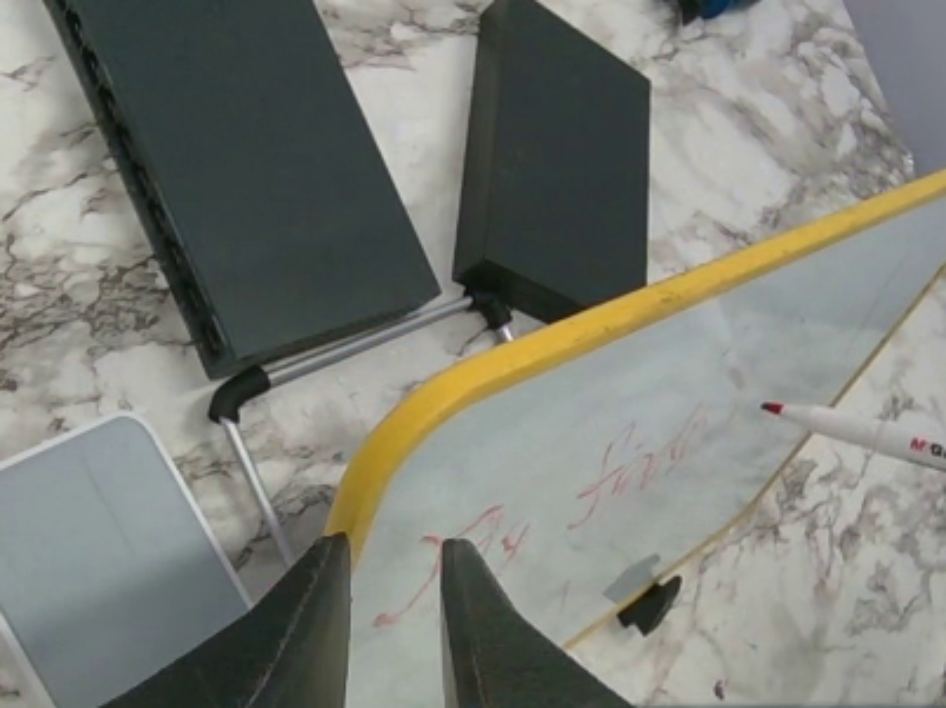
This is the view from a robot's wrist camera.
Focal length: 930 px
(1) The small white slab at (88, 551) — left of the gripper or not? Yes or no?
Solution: yes
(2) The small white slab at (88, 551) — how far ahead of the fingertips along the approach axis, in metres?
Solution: That'd be 0.071 metres.
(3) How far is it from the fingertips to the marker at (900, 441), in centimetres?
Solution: I estimate 16.9 centimetres.
